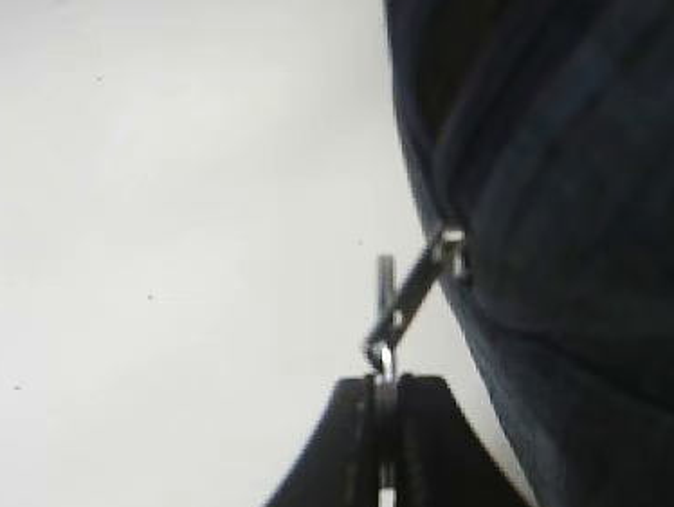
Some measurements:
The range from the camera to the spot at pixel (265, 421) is 215 mm.
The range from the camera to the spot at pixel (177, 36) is 291 mm.
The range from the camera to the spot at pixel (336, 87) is 269 mm.
